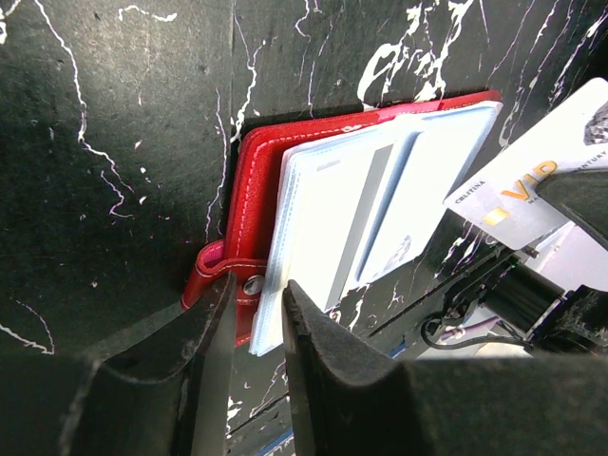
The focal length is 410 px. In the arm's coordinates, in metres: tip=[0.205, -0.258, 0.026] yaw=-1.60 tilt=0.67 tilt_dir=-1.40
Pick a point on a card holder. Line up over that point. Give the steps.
Card holder: pixel (235, 254)
Where the gripper would land: (254, 279)
Offset right in the image ~ -0.005 m
Offset up in the image ~ 0.013 m
Image right, in the arm's axes = (cos(yaw), sin(yaw)) = (cos(-1.60), sin(-1.60)) = (-0.029, -1.000)
Image up, in the arm's axes = (-sin(yaw), cos(yaw)) = (1.000, -0.029)
Move = offset right * image right + offset up * image up = -0.005 * (-0.029, -1.000) + 0.013 * (1.000, -0.029) = (0.013, 0.005) m
New position = tip + move = (0.205, -0.258) + (0.013, 0.005) = (0.218, -0.253) m
Length of the move = sqrt(0.013**2 + 0.005**2) = 0.014 m
Lined up to begin with (within 0.02 m)? 0.014 < 0.02, so yes
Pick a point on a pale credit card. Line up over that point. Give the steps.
Pale credit card: pixel (598, 133)
Where the gripper would land: (254, 279)
Offset right in the image ~ 0.156 m
Offset up in the image ~ 0.026 m
Image right, in the arm's axes = (cos(yaw), sin(yaw)) = (cos(-1.60), sin(-1.60)) = (-0.029, -1.000)
Image up, in the arm's axes = (-sin(yaw), cos(yaw)) = (1.000, -0.029)
Move = offset right * image right + offset up * image up = 0.156 * (-0.029, -1.000) + 0.026 * (1.000, -0.029) = (0.021, -0.157) m
New position = tip + move = (0.205, -0.258) + (0.021, -0.157) = (0.226, -0.415) m
Length of the move = sqrt(0.021**2 + (-0.157)**2) = 0.158 m
Lined up to begin with (within 0.02 m)? 0.158 >= 0.02, so no
